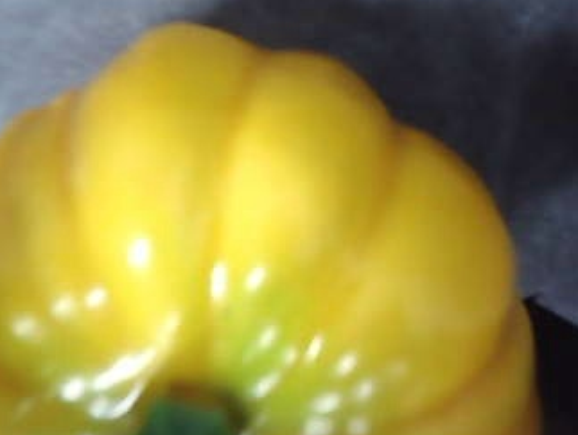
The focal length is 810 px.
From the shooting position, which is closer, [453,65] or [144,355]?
[144,355]

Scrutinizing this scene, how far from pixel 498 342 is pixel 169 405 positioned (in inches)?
1.43

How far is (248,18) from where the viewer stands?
0.128 m

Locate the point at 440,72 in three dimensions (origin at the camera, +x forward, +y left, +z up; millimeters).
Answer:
(128, -24, 23)

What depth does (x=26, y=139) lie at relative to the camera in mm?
95

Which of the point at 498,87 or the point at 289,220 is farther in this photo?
the point at 498,87

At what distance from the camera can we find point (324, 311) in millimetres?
83

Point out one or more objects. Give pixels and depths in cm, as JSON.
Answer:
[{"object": "pumpkin", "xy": [232, 248], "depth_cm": 8.2}]

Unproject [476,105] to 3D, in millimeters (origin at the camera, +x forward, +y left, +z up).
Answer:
(129, -30, 18)

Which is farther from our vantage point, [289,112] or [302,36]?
[302,36]

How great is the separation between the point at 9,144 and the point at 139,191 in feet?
0.078

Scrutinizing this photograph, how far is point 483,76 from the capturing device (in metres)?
0.127

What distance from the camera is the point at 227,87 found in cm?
9.1

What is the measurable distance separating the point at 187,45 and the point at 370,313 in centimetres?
3.8

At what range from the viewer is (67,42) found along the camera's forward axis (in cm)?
13.2

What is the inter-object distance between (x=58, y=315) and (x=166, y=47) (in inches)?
1.34

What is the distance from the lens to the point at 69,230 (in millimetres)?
84

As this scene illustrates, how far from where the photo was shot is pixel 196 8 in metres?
0.128
